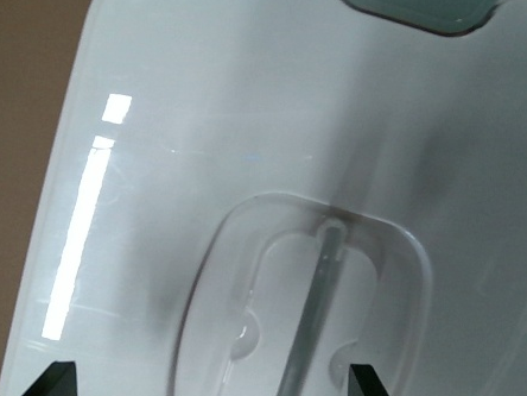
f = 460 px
the lid left-right offset from the fingertips: Right: 3 cm.
end effector to the lid axial: 3 cm.
wrist cam up-down from the tool axis to the lid: Up: 7 cm.
